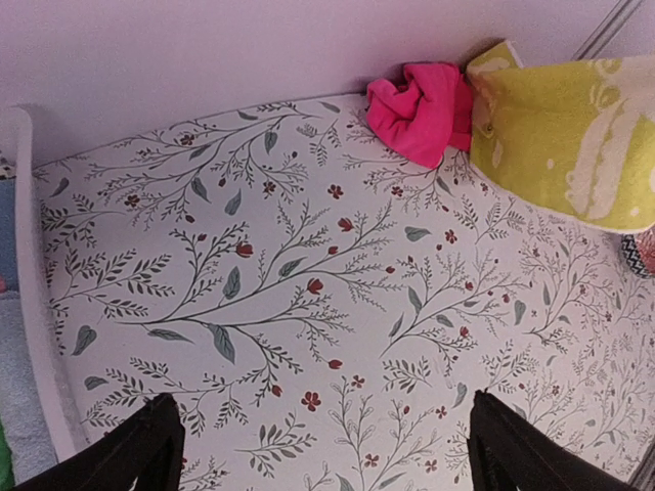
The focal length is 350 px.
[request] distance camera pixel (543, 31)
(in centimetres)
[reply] 44.2
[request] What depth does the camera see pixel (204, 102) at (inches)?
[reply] 14.0
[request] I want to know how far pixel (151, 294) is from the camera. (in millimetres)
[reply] 284
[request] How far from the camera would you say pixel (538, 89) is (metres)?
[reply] 0.294
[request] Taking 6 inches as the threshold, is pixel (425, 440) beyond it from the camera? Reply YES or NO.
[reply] YES
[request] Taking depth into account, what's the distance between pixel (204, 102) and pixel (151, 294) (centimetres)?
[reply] 21.5
